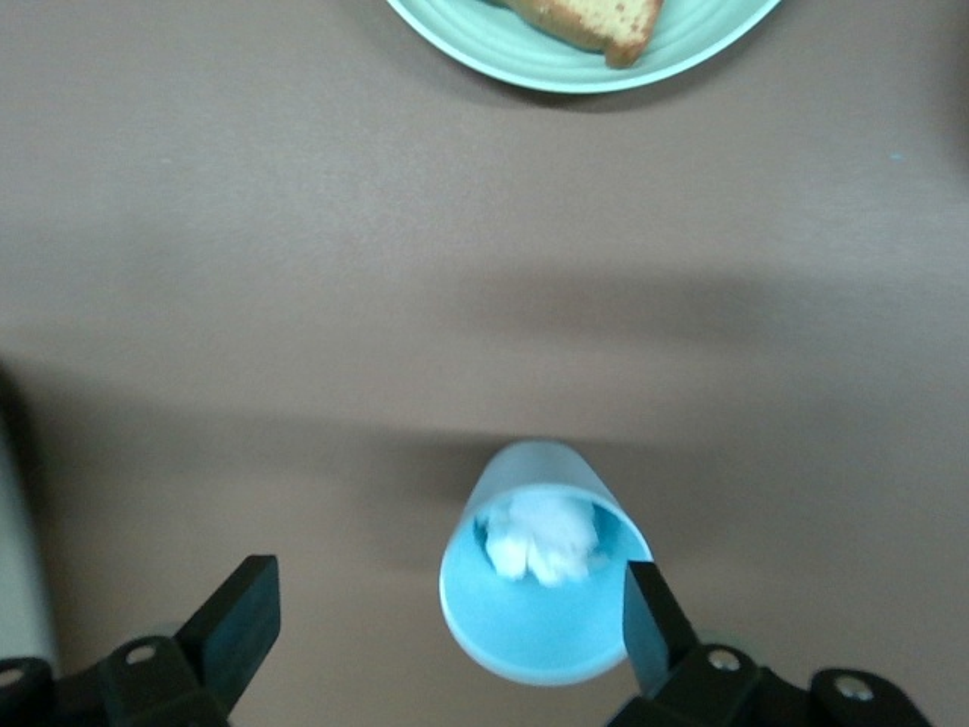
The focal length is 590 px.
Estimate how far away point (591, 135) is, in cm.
25.4
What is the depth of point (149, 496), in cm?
29.6
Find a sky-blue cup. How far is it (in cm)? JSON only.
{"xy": [536, 635], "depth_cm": 23.6}
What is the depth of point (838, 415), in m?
0.28
